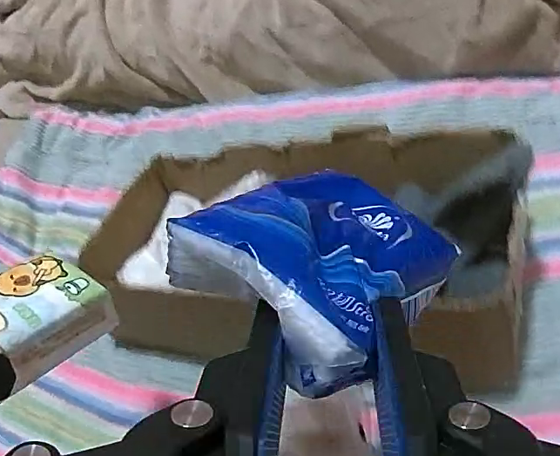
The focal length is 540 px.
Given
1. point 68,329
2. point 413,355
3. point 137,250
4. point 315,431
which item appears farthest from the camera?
point 137,250

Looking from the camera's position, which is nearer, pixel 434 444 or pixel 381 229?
pixel 434 444

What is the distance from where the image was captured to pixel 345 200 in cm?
14.7

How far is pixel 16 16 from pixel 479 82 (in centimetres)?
68.3

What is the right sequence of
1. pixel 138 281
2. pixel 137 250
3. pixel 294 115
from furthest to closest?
pixel 294 115
pixel 137 250
pixel 138 281

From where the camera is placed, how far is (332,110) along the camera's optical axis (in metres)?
0.428

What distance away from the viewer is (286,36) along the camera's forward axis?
463 millimetres

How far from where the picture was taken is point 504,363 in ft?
0.711

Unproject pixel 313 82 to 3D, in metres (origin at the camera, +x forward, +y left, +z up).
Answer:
(0.472, -0.029, 0.131)

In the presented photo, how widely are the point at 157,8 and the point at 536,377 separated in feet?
1.721

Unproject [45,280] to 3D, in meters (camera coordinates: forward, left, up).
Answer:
(0.201, 0.094, -0.022)

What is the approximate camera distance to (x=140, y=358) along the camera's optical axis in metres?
0.330

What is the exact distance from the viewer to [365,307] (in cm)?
11.9

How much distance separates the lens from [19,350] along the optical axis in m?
0.173

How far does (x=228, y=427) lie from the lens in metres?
0.084

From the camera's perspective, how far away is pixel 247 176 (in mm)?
359

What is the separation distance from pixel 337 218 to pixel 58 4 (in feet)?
2.188

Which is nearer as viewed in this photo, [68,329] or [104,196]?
[68,329]

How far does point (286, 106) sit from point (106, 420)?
29.0cm

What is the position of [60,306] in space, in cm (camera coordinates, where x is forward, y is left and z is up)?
(19.1, 8.3, -3.1)

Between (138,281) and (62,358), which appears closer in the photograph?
(62,358)

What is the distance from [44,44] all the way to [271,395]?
70.9 centimetres

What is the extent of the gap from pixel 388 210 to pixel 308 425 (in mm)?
117
